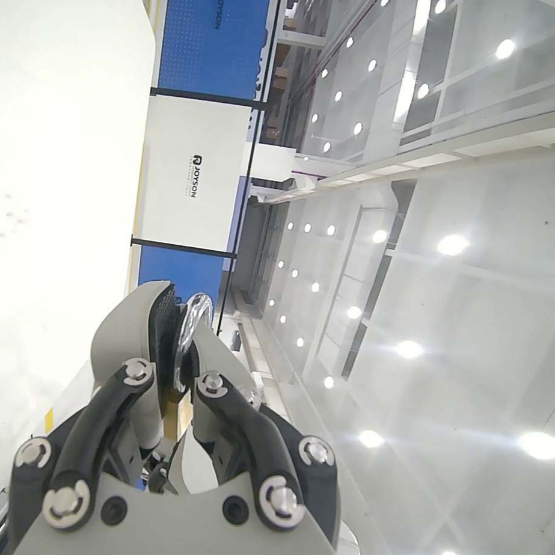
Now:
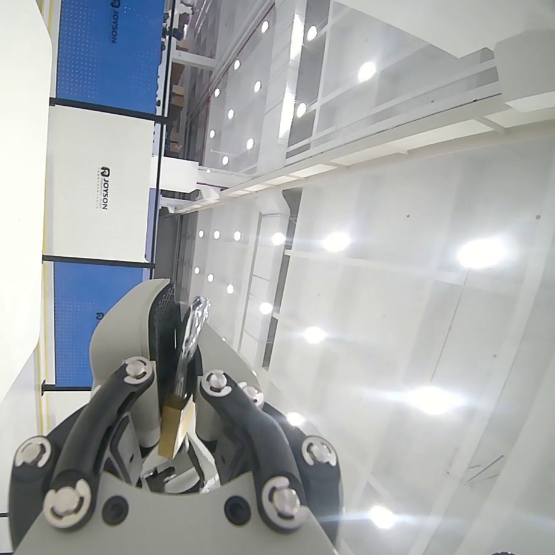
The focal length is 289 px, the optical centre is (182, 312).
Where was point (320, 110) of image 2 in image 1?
[446, 92]
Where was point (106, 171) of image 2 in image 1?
[198, 159]
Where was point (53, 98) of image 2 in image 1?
[155, 88]
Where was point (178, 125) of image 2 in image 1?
[278, 110]
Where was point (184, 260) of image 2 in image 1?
[268, 253]
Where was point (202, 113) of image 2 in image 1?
[305, 96]
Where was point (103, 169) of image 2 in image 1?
[196, 157]
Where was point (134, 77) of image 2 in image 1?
[235, 62]
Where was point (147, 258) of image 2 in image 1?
[229, 248]
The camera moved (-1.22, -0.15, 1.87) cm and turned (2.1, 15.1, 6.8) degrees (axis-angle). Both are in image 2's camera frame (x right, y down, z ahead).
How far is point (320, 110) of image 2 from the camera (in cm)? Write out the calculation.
In image 1: (446, 92)
Lens distortion: too large to triangulate
Depth by eye ~ 628.2 cm
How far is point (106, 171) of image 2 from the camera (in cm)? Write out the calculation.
In image 1: (198, 159)
Lens distortion: small
Without the rotation = (198, 159) rotated by (-2.1, -15.1, -6.8) degrees = (103, 172)
Disparity in x = 103 - 106 = -3 px, too small to triangulate
Depth by eye ~ 271.6 cm
